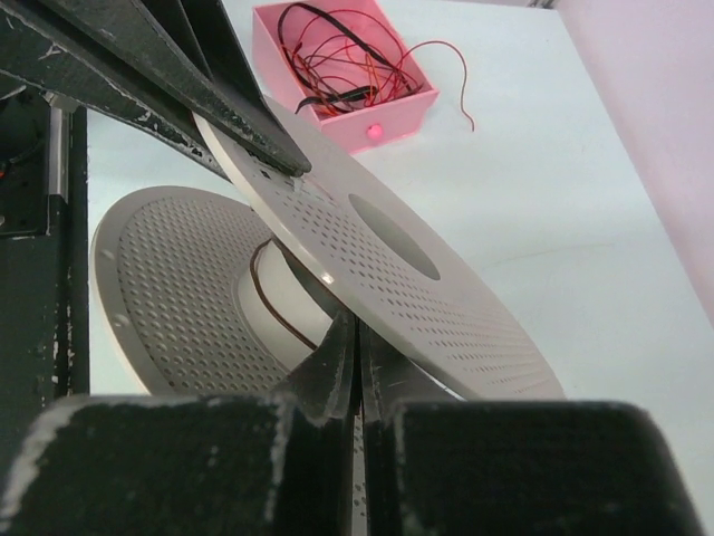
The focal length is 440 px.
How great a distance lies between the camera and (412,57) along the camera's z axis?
50.1cm

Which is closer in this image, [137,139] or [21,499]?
[21,499]

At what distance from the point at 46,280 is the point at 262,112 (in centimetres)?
34.7

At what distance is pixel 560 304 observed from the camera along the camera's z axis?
507mm

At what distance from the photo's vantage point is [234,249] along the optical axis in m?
0.195

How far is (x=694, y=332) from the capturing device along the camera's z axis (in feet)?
1.771

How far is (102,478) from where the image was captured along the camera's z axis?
1.17 inches

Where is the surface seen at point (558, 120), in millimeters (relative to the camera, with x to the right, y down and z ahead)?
(289, -208, 632)

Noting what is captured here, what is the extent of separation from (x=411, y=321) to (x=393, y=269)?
0.109 feet

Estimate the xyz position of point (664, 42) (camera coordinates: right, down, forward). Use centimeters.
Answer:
(41.3, -29.7, 58.5)

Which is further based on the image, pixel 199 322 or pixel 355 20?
pixel 355 20

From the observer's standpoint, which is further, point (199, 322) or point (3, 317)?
point (3, 317)

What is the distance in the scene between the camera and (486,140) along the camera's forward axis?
58.2 cm

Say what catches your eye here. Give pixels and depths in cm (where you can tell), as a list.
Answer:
- small pink box (385,123): 49.3 cm
- loose cables (346,50)

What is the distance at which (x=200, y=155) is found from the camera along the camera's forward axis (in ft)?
0.416

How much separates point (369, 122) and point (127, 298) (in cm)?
37.6

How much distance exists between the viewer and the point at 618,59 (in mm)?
650

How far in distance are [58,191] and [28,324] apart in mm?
132
